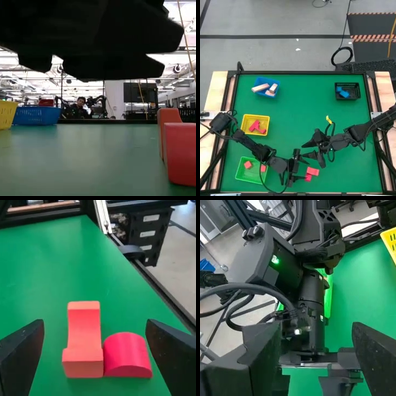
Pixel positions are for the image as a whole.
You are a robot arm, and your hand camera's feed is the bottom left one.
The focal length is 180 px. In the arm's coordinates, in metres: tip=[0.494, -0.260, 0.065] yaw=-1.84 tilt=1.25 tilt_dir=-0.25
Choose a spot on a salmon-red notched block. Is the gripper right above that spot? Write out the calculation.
Salmon-red notched block: at (83, 339)
Where the gripper would land: (94, 358)
Gap right in the picture ~ -0.008 m
Gap up in the picture ~ 0.020 m
Picture right, in the arm's axes = (cos(yaw), sin(yaw)) = (cos(-1.84), sin(-1.84)) = (-0.266, -0.964)
Picture up, in the arm's axes = (-sin(yaw), cos(yaw)) = (0.964, -0.266)
Move = gap right * picture right + gap up * picture up = -0.008 * (-0.266, -0.964) + 0.020 * (0.964, -0.266) = (0.021, 0.002) m
Target = tip + move = (0.494, -0.260) + (0.021, 0.002) = (0.515, -0.258) m
Distance to move = sqrt(0.021**2 + 0.002**2) = 0.021 m
Lined up (within 0.02 m)? 0.021 >= 0.02, so no
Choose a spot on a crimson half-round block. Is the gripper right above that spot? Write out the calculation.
Crimson half-round block: at (126, 356)
Where the gripper would land: (94, 358)
Gap right in the picture ~ 0.025 m
Gap up in the picture ~ 0.005 m
Picture right, in the arm's axes = (cos(yaw), sin(yaw)) = (cos(-1.84), sin(-1.84)) = (-0.266, -0.964)
Picture up, in the arm's axes = (-sin(yaw), cos(yaw)) = (0.964, -0.266)
Move = gap right * picture right + gap up * picture up = 0.025 * (-0.266, -0.964) + 0.005 * (0.964, -0.266) = (-0.002, -0.025) m
Target = tip + move = (0.494, -0.260) + (-0.002, -0.025) = (0.492, -0.285) m
Distance to move = sqrt((-0.002)**2 + (-0.025)**2) = 0.025 m
Lined up (within 0.02 m)? 0.025 >= 0.02, so no
